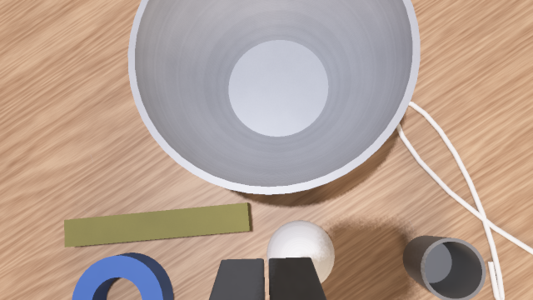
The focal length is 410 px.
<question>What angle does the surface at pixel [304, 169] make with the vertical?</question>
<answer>26 deg</answer>
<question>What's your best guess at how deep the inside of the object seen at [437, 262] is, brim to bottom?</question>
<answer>40 mm</answer>
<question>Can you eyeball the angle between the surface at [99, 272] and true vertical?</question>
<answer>90 deg</answer>
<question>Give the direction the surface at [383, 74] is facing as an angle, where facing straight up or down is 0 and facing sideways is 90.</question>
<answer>64 deg</answer>
